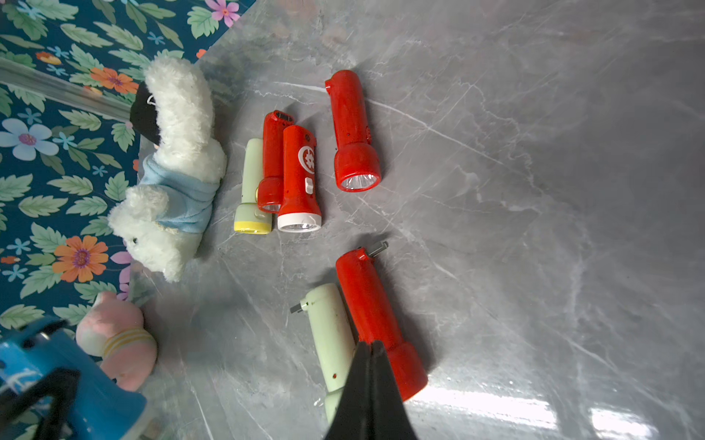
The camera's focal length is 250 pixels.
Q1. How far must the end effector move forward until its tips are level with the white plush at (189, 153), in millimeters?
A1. 286

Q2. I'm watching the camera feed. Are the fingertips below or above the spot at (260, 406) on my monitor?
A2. Above

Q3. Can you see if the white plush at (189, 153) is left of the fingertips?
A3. Yes

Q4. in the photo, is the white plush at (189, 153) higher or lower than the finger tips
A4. Higher

